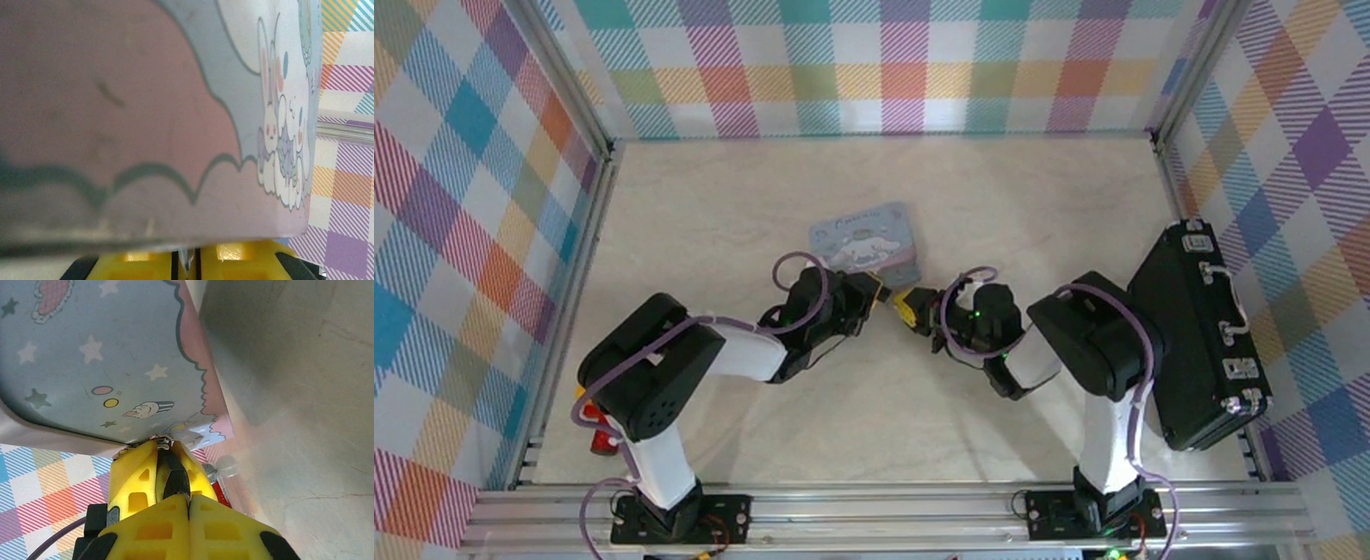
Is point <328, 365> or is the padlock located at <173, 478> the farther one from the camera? The padlock located at <173, 478>.
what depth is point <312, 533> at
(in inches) 5.8 in.
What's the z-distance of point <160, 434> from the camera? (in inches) 4.9 in.
